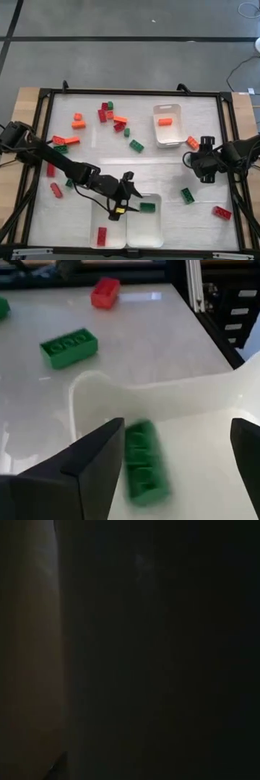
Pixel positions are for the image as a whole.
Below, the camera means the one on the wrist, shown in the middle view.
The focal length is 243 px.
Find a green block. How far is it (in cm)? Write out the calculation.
Position in the image: (145, 460)
Opposite edges: (134, 423), (151, 503)
Size in the image = √((151 - 134)² + (503 - 423)²) = 82 px
Real size ≈ 7.0 cm
Depth = focal length · real size / size in the image = 243 · 7.0 / 82 = 20.7 cm
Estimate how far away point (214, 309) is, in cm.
56.4
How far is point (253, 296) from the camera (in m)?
0.566
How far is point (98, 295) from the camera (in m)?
0.396
